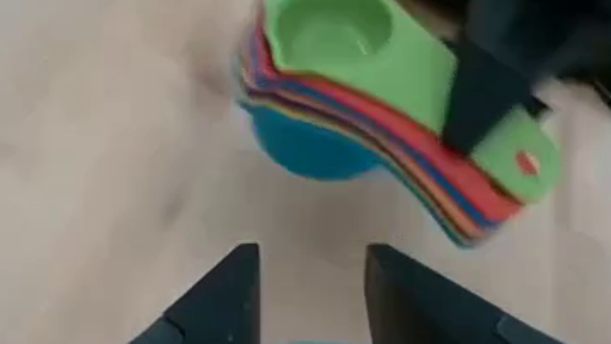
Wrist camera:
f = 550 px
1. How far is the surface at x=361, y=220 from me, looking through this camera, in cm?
around 32.4 cm
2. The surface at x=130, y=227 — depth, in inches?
around 10.5 in
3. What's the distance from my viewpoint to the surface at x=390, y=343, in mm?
around 95 mm
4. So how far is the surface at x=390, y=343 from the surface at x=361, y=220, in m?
around 0.230 m
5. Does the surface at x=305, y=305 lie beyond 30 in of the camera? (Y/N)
N
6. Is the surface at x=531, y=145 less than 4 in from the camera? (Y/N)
N
